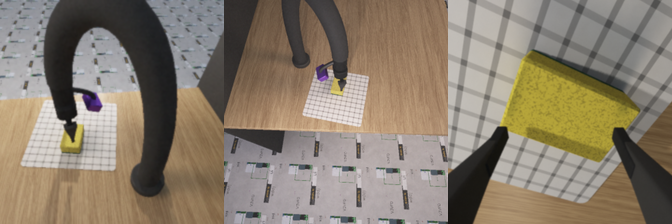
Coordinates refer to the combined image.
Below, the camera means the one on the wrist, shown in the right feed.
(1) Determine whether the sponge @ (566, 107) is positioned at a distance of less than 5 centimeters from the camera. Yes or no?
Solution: no
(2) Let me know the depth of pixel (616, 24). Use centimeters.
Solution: Looks like 11.7 centimeters.
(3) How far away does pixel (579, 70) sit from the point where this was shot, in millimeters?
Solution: The depth is 133 millimeters.
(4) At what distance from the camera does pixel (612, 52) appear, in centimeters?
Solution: Maybe 12.6 centimeters.
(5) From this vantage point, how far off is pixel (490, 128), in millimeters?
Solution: Around 160 millimeters.
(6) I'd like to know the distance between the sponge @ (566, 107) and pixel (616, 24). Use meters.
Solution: The distance is about 0.071 meters.
